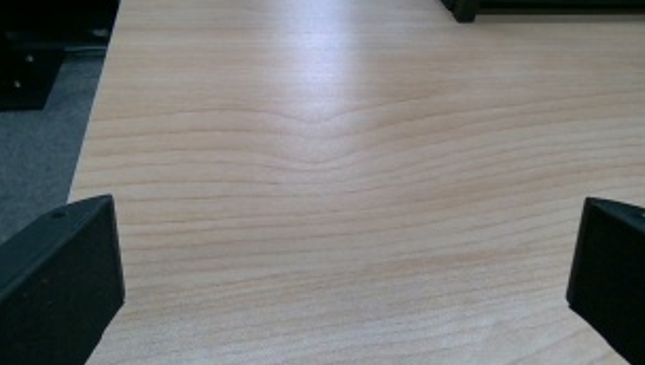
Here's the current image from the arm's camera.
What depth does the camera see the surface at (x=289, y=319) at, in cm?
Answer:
about 13.2 cm
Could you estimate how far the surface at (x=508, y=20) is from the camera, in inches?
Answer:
about 11.0 in
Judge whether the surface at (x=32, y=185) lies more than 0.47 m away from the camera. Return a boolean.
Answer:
true
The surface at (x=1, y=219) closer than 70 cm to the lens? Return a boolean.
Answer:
false
